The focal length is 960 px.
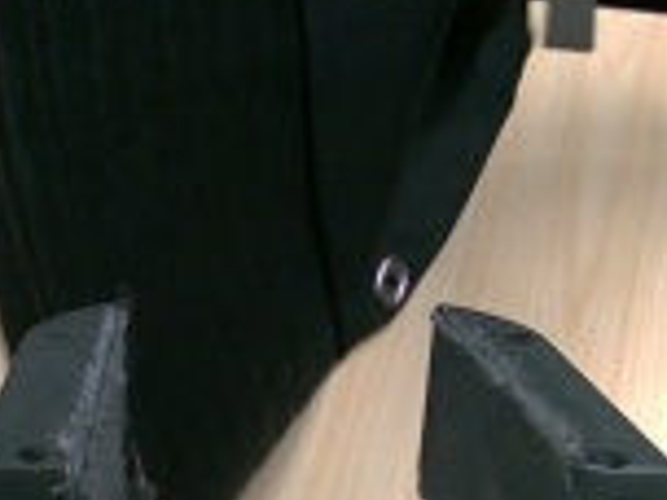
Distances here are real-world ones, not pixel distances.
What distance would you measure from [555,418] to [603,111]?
35.5 centimetres

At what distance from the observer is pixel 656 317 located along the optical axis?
0.333m

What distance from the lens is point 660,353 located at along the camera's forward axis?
12.65 inches

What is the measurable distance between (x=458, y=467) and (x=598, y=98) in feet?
1.155

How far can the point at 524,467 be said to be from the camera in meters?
0.083

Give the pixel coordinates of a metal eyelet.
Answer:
(392,274)

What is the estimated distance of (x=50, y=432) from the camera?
0.245ft

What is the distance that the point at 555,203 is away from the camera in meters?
0.374

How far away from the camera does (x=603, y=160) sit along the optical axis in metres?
0.394

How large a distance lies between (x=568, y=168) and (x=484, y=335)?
30.4cm

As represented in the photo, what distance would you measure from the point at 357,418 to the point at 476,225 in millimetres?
100

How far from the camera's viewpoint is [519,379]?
0.089 meters

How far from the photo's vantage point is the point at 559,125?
0.410 meters

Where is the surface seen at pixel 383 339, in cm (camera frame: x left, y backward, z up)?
(-1.6, -32.0, -3.0)

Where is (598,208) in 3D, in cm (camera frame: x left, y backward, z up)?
(-9.6, -37.3, 1.5)
